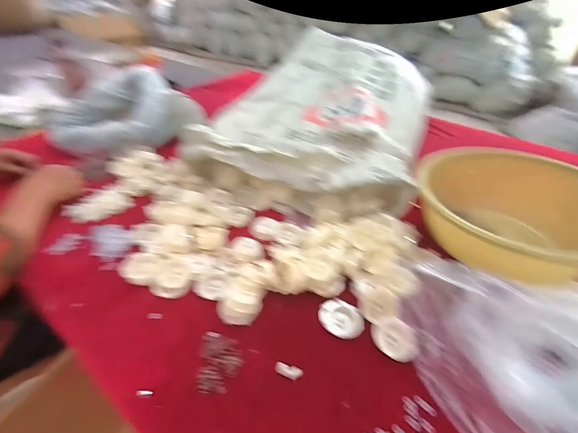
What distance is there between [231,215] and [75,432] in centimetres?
81.8

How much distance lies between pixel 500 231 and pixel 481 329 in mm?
294

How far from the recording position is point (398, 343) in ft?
1.427

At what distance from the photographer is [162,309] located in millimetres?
478

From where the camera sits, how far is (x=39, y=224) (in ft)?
1.843

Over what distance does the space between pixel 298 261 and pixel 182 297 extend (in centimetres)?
20.7

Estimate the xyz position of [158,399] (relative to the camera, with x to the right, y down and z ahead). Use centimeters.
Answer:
(-17.3, 24.4, 38.1)

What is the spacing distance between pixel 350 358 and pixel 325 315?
2.83 inches

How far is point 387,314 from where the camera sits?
1.527 ft

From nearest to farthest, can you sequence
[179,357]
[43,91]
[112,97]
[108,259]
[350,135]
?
[179,357]
[108,259]
[350,135]
[112,97]
[43,91]

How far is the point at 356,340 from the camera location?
17.17 inches

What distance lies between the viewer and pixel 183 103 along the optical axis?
99.3cm

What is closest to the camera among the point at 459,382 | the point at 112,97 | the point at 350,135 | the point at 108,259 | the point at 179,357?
the point at 459,382

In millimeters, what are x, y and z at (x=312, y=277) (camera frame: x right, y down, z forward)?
(41, 106, 492)

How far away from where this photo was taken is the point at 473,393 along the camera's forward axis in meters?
0.366

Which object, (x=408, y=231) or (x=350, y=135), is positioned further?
(x=350, y=135)

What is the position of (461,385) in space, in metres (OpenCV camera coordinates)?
(0.225, 0.222, 0.375)

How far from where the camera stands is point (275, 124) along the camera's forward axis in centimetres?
76.6

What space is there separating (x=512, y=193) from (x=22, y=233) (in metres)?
1.074

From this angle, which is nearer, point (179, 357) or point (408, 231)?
point (179, 357)

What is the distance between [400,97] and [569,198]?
1.449 feet

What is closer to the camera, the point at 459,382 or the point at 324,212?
the point at 459,382

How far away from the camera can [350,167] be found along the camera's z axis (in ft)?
1.966
